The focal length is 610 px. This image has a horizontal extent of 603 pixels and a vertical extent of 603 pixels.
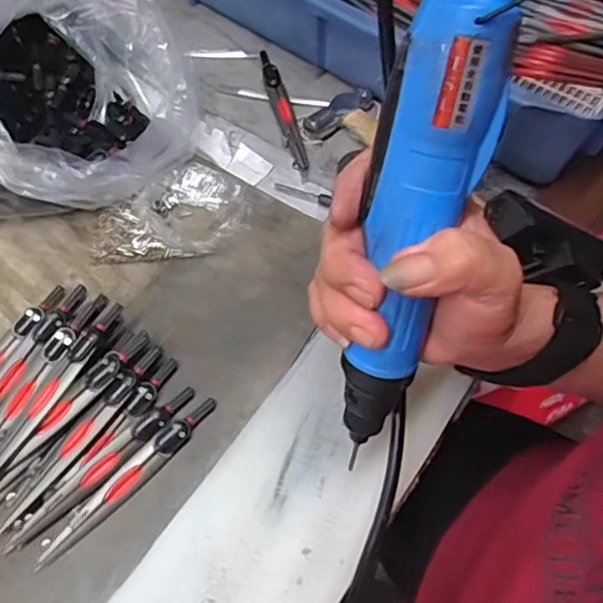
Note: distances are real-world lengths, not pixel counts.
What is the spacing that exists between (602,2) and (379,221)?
394 millimetres

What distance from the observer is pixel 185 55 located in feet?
1.704

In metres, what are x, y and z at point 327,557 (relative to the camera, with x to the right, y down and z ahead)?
(0.012, 0.136, 0.340)

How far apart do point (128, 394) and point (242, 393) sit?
0.070m

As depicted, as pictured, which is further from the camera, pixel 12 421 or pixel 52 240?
pixel 52 240

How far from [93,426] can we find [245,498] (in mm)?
98

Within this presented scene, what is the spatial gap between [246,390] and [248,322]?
48 mm

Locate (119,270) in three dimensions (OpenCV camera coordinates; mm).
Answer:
(-129, -22, 422)

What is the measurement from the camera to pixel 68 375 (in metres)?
0.355

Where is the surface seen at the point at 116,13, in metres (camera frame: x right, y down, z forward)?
(-0.145, -0.225, 0.454)

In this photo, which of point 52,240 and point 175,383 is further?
point 52,240

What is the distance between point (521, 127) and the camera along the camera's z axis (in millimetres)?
453

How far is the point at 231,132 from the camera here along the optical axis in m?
0.487

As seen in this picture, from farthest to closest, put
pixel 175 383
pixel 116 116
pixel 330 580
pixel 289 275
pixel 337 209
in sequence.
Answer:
pixel 116 116, pixel 289 275, pixel 175 383, pixel 330 580, pixel 337 209

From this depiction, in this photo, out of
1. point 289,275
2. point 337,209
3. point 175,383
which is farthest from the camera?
point 289,275

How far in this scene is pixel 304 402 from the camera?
377 millimetres

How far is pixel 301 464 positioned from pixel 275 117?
27.8cm

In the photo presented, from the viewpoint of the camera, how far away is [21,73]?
0.441 meters

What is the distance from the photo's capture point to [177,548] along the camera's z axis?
1.095ft

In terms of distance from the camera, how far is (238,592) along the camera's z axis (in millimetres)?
330

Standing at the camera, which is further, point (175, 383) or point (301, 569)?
point (175, 383)

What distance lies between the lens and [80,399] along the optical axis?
1.159 ft

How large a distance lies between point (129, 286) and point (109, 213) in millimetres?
57
